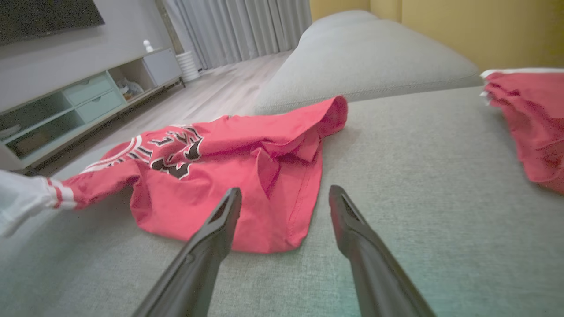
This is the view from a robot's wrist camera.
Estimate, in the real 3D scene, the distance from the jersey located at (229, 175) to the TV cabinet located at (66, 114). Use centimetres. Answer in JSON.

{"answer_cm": 224.9}

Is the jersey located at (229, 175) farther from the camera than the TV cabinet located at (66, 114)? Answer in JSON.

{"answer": false}

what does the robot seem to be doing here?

folding clothes

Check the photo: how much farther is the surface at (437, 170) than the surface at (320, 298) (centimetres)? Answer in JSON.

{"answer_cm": 5.1}

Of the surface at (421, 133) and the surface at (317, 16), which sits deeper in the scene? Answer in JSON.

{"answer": "surface at (317, 16)"}

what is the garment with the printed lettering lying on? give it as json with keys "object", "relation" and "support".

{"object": "garment with printed lettering", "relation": "on", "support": "grey-green cushioned surface"}

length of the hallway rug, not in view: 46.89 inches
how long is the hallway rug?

46.89 inches

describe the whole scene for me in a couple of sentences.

two dark gripper fingers point at a red garment with black and white print, spread out on a grey-green padded surface, with more red fabric at the right edge. behind it there's a grey cushion against something yellow, and further back a low cabinet, part of a dark screen on the wall and grey curtains.

